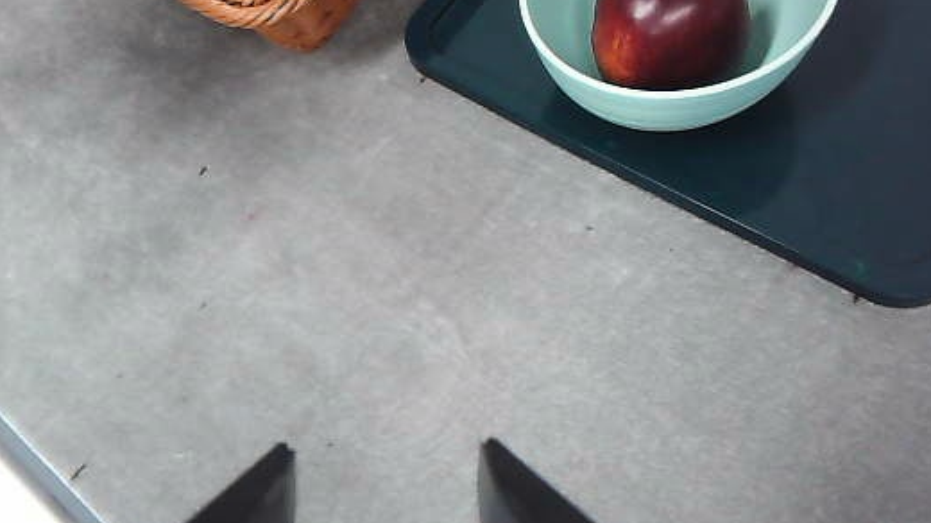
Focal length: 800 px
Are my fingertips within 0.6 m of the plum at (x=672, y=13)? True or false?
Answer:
true
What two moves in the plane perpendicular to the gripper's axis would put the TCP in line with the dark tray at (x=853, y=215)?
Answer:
right by 0.182 m, then down by 0.020 m
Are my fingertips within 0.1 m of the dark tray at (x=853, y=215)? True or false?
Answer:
false
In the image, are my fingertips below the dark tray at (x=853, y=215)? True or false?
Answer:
true
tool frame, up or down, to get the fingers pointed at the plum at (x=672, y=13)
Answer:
up
